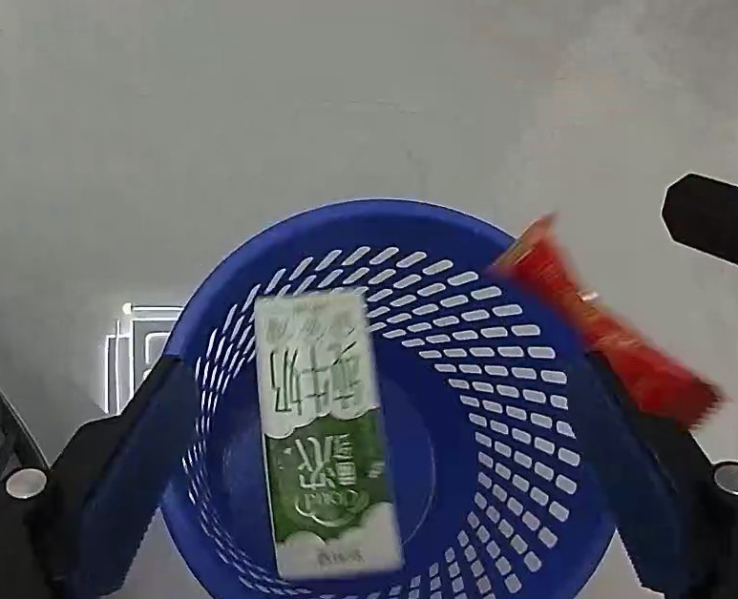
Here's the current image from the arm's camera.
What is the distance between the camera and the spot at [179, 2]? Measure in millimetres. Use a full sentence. In this image, the depth of the spot at [179, 2] is roughly 683 mm.
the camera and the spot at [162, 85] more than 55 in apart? no
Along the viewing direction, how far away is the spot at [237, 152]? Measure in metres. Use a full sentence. Along the camera's viewing axis, the spot at [237, 152] is 0.620 m out.
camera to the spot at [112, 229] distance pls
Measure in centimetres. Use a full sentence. Seen from the camera, the spot at [112, 229] lies at a depth of 55.1 cm.
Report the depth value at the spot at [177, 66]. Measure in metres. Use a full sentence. The distance between the lens and the spot at [177, 66] is 0.643 m.
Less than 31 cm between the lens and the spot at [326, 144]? no
